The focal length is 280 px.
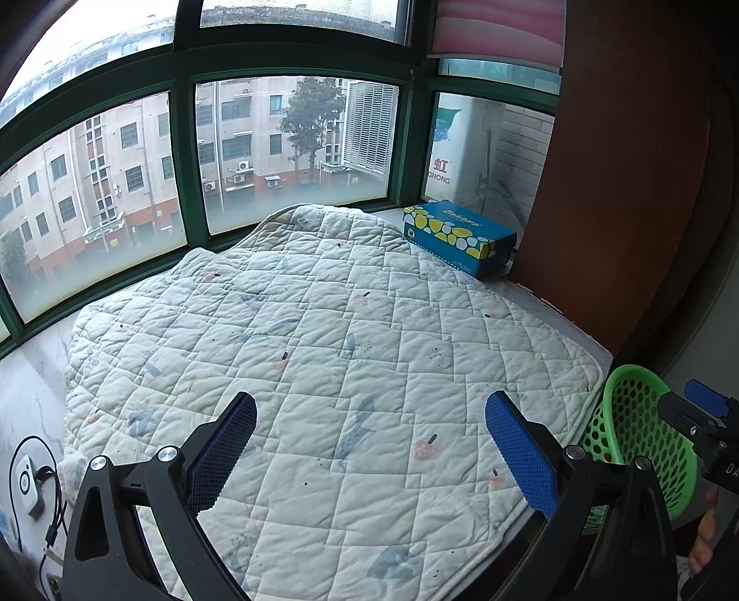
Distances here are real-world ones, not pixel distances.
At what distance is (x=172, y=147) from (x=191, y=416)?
521 millimetres

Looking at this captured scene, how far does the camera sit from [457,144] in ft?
2.886

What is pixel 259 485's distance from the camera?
0.235 metres

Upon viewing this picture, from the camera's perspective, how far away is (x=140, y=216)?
45.3 centimetres

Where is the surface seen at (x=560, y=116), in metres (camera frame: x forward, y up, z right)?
(0.326, 0.353, 0.343)

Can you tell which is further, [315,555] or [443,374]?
[443,374]

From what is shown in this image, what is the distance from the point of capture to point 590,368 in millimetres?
367

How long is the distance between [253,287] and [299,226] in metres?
0.223

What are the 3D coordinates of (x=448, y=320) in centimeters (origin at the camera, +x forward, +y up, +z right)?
(44.8, -0.9, 12.8)

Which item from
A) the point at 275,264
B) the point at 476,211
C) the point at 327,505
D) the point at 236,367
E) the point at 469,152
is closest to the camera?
the point at 327,505

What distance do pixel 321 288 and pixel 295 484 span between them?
0.328m

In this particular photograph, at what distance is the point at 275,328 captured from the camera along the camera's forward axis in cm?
40.9

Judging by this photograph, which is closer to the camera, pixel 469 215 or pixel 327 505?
pixel 327 505

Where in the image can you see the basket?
(642, 435)

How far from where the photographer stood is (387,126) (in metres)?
0.708

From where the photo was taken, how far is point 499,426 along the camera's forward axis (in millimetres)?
98

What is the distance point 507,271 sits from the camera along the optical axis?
1.976 ft

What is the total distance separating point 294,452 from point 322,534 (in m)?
0.094
